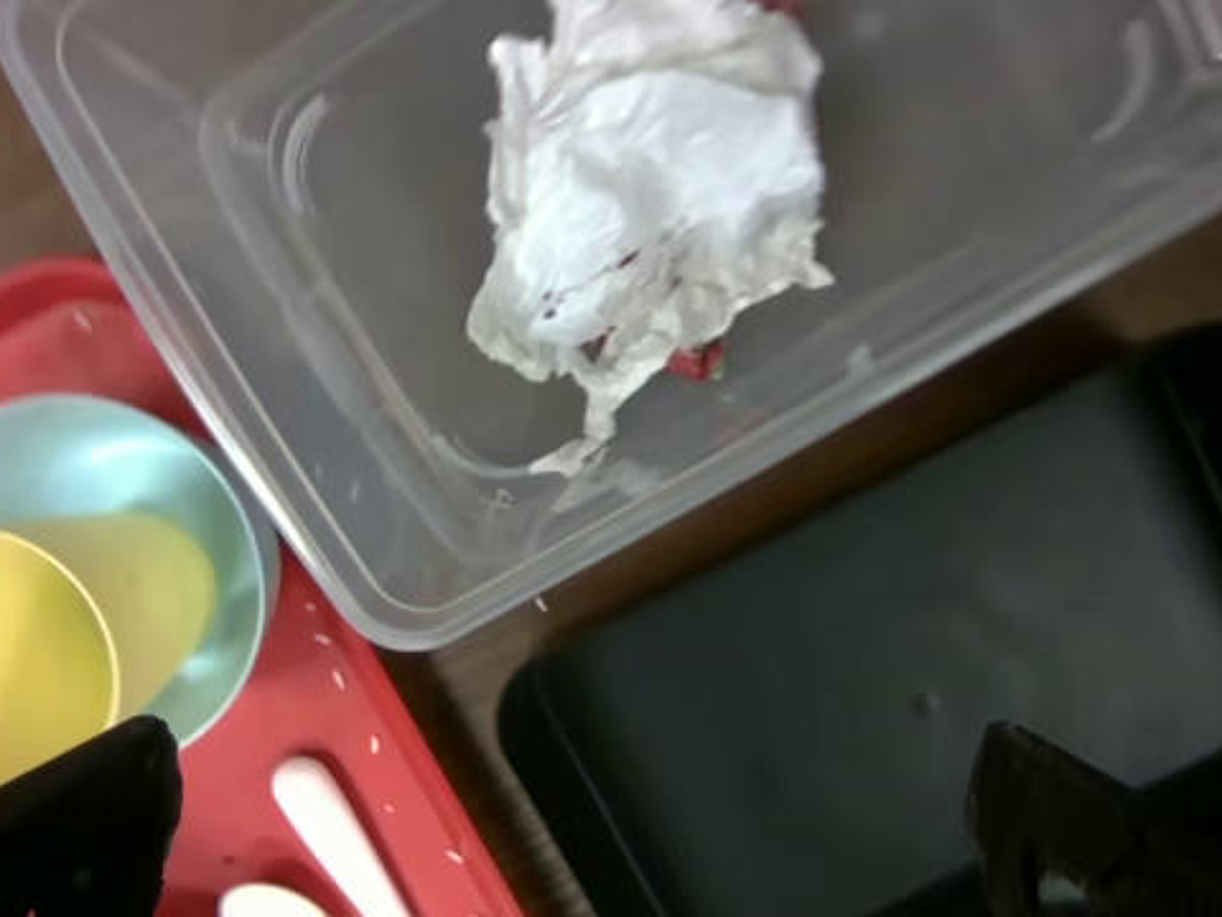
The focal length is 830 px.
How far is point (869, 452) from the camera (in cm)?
29.3
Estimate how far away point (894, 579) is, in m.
0.30
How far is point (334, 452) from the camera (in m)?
0.24
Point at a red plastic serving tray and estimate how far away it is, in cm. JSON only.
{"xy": [39, 332], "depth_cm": 29.3}
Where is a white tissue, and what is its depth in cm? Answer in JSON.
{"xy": [658, 169], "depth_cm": 23.7}
